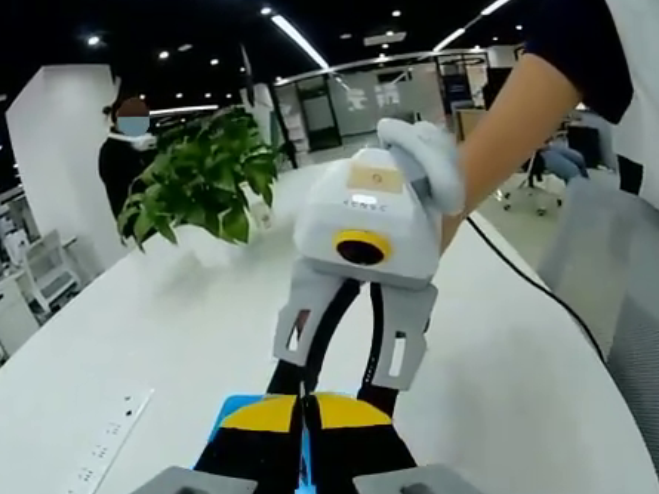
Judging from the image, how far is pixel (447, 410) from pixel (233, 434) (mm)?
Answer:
about 259 mm
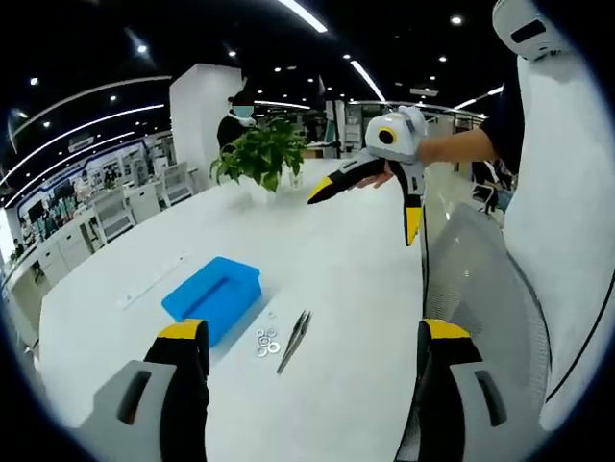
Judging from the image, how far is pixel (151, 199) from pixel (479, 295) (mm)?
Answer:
about 2979 mm
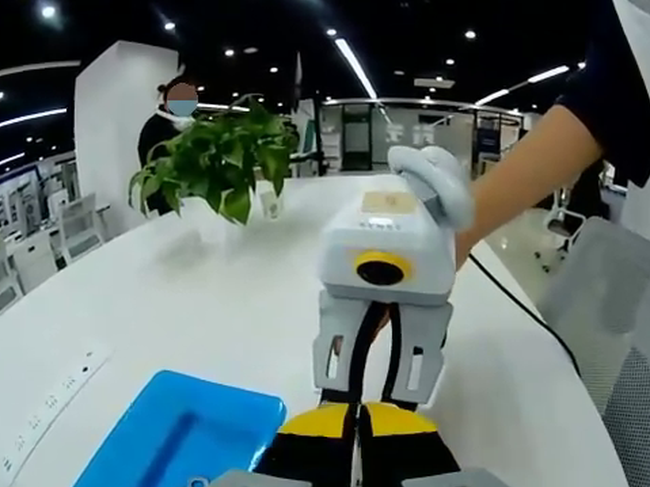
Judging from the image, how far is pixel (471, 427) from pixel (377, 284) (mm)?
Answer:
about 163 mm
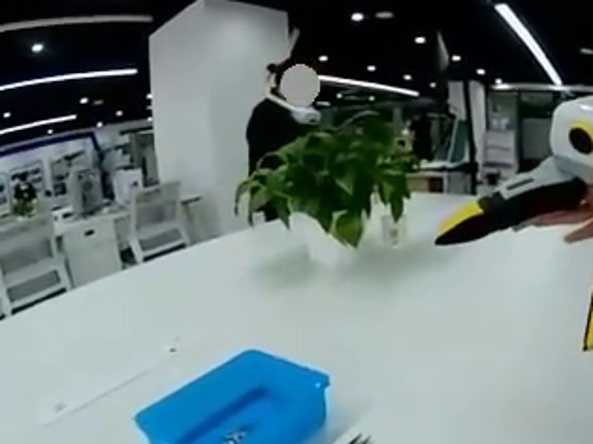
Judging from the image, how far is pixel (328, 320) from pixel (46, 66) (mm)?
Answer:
about 5191 mm
